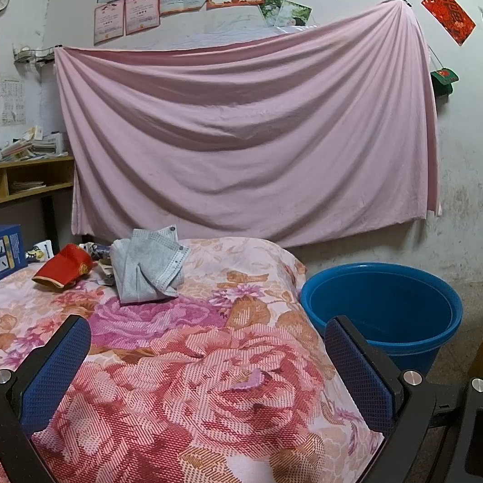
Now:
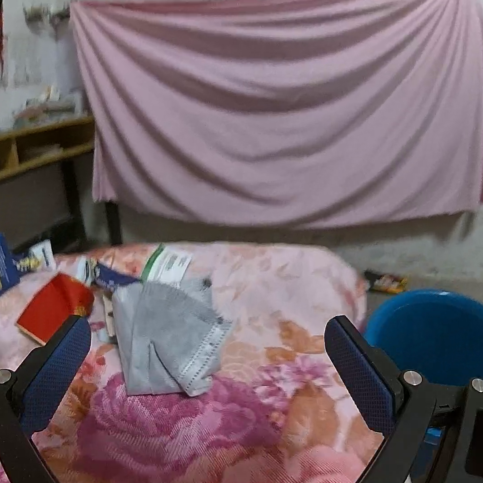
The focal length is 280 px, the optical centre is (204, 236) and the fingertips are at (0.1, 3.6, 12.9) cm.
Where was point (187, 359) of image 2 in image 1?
[161, 272]
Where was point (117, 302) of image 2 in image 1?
[114, 249]
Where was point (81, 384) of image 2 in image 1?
[86, 301]
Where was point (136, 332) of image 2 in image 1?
[128, 261]
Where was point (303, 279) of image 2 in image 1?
[246, 252]
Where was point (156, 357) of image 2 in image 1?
[141, 274]
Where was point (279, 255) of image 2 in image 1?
[228, 241]
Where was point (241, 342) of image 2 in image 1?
[200, 283]
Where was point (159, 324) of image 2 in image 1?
[143, 253]
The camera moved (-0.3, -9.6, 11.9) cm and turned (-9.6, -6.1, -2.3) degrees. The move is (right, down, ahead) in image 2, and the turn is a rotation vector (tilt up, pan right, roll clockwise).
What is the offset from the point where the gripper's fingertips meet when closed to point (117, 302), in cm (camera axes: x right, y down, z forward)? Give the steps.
Same point in image 1: (114, 249)
Lens distortion: small
Without the rotation = (114, 249) rotated by (9.6, 6.1, 2.3) degrees = (146, 199)
Parallax in y = 199 − 302 = -103 px
Pixels from centre = 199 − 236 = -37 px
Depth = (focal length × move down − pixels from centre × move ahead) ÷ parallax = (280 × (-9.6) − (-37) × 11.9) ÷ (-103) = (-2688 − (-440.3)) ÷ (-103) = -2247.7 ÷ (-103) = 21.8 cm
Right of the camera ≈ -7.1 cm
Down from the camera ≈ 5.4 cm
Offset = (right, down, depth) − fingertips = (-7.1, 5.4, 21.8) − (0.1, 3.6, 12.9) = (-7.2, 1.8, 8.9) cm
Between the fingers? no
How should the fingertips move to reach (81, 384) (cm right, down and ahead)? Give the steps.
Same point in image 1: (86, 301)
Lens distortion: too large to triangulate
Estimated depth ≈ 18.0 cm
Right of the camera ≈ -9.6 cm
Down from the camera ≈ 11.5 cm
Offset = (right, down, depth) − fingertips = (-9.6, 11.5, 18.0) − (0.1, 3.6, 12.9) = (-9.7, 7.9, 5.1) cm
Between the fingers? no
